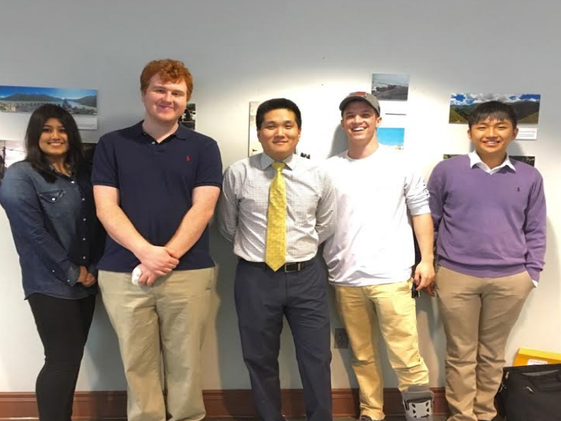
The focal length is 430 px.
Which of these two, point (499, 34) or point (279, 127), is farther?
point (499, 34)

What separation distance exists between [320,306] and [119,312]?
0.91 metres

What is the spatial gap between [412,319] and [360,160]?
83cm

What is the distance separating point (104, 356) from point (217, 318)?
0.64m

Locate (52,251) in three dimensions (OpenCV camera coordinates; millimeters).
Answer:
(-974, 176, 1835)

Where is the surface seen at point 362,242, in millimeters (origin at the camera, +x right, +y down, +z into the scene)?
(400, 158, 2133)

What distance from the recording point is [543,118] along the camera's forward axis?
2397 millimetres

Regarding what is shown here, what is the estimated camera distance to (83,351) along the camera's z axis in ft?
7.03

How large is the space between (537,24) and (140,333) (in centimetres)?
256

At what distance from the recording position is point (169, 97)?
1.86 metres

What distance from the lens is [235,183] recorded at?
2040 mm

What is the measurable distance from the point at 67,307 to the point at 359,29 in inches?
77.3

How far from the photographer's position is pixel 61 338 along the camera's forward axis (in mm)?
1909

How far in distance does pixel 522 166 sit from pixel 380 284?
948mm

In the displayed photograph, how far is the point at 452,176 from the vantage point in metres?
2.19

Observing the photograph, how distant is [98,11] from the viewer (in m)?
2.17

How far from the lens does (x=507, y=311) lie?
85.2 inches

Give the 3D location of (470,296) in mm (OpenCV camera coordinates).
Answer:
(947, 430, 2172)

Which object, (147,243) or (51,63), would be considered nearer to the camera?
(147,243)

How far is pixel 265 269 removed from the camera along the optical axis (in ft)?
6.54
